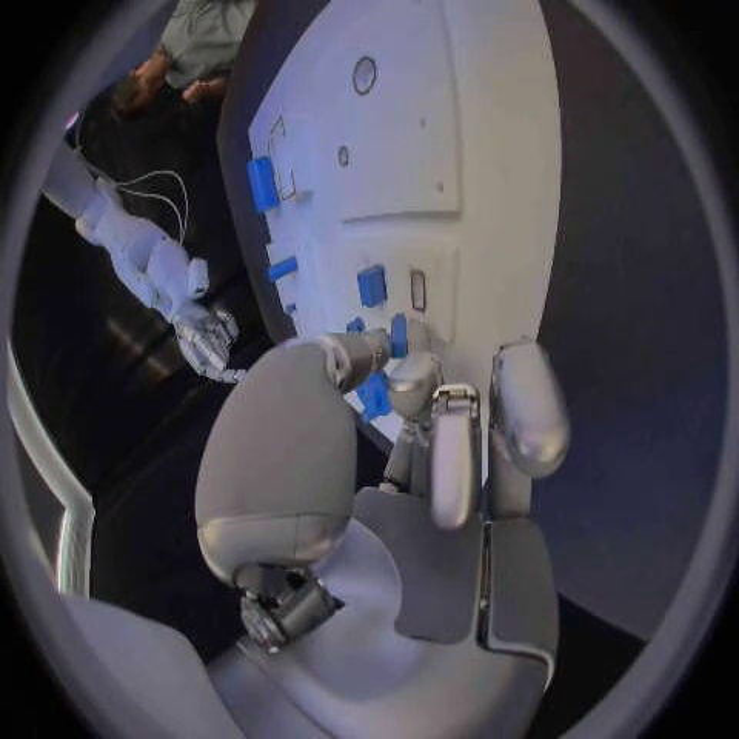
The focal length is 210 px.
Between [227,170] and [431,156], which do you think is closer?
[431,156]

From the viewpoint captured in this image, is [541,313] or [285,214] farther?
[285,214]

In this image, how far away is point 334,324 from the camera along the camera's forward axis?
26.3cm

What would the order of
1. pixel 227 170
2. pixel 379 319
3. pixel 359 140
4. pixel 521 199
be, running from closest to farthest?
pixel 521 199
pixel 359 140
pixel 379 319
pixel 227 170

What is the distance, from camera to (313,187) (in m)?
0.176

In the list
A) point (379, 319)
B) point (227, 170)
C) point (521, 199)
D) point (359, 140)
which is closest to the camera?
point (521, 199)

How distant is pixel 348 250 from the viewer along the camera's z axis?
0.179 meters

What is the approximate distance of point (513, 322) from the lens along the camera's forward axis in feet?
0.344

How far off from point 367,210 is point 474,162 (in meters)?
0.080

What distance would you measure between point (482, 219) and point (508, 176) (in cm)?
2.4

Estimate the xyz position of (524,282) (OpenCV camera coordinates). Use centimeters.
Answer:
(7.9, -3.6, 9.1)

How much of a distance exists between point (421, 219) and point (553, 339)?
0.319 ft

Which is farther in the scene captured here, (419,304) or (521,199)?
(419,304)

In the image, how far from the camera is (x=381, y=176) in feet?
0.380

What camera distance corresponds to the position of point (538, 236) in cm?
7.6

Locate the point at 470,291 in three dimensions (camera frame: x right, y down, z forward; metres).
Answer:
(0.058, -0.037, 0.117)

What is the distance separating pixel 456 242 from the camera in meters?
0.110

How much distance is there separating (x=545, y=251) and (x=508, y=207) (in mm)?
25

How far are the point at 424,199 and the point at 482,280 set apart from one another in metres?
0.050

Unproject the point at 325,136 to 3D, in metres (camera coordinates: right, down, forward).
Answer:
(-0.040, -0.153, 0.130)

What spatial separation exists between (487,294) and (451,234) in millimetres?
35

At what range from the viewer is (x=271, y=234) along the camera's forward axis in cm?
29.7

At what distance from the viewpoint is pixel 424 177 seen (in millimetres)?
98
